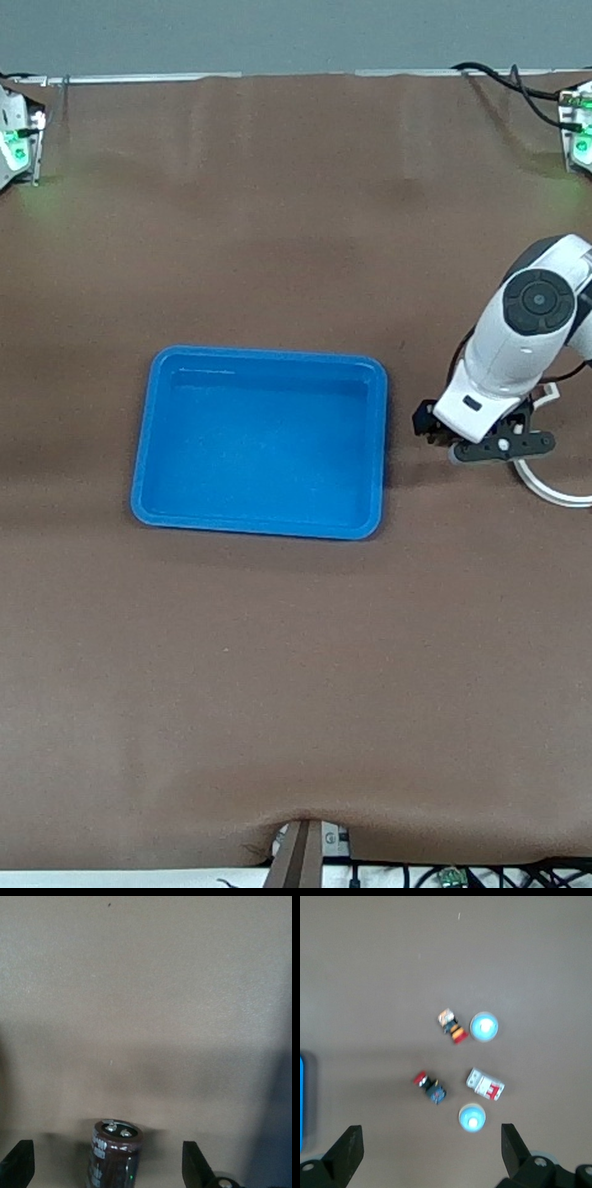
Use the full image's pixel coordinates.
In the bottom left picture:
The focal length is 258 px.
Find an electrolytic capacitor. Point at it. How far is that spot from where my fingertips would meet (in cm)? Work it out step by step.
Where the fingertips would meet: pixel (108, 1155), depth ~ 16.4 cm
Electrolytic capacitor: pixel (110, 1175), depth ~ 13.2 cm
Forward = object depth - fingertip depth = 13.2 - 16.4 = -3.2 cm
Right of the fingertips ~ 0.3 cm
Down from the fingertips ~ -0.1 cm
Straight-line distance = sqrt(forward**2 + right**2 + down**2) = sqrt((-3.2)**2 + 0.3**2 + (-0.1)**2) = 3.2 cm
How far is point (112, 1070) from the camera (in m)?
0.155
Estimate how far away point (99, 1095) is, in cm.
15.6
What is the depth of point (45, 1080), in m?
0.153
